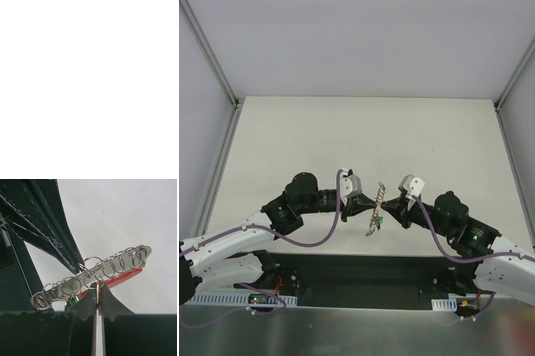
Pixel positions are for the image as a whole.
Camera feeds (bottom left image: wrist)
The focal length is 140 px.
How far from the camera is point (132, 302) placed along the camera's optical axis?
33.2 centimetres

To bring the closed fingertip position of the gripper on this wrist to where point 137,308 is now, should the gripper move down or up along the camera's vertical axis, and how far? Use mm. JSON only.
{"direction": "down", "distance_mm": 75}

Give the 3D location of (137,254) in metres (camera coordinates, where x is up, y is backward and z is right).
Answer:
(0.013, -0.139, 0.048)

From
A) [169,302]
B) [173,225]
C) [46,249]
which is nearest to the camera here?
[46,249]

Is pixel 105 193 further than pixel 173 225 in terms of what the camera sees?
Yes

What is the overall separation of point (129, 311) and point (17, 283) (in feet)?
1.191

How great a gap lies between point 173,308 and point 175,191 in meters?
0.454

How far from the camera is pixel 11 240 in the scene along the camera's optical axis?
1.495ft

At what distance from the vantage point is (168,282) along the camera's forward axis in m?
0.349

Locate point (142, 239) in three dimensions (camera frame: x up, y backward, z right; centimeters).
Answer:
(8.5, -42.0, 16.2)

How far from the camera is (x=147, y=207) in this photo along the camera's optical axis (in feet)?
1.597

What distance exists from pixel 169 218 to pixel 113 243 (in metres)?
0.216

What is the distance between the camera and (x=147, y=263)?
37.9cm

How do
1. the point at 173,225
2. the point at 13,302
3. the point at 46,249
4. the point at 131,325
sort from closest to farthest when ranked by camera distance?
1. the point at 131,325
2. the point at 46,249
3. the point at 13,302
4. the point at 173,225

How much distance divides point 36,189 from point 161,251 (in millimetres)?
381

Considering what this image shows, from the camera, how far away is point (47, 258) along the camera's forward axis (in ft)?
1.355

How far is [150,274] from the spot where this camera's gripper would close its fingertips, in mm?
261

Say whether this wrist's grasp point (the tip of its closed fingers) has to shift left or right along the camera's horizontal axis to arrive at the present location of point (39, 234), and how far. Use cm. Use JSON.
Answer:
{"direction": "left", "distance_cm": 5.5}

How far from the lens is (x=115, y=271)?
0.470 feet

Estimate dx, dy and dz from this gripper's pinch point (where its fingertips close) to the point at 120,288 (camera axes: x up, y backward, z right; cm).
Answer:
(-3.1, -20.4, 6.9)

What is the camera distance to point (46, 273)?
0.390m

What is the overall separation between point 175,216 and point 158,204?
0.246ft

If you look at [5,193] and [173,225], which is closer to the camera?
[5,193]

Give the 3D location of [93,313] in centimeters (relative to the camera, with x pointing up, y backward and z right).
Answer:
(-2.5, -7.6, 0.3)

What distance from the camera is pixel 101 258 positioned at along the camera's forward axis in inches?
15.75
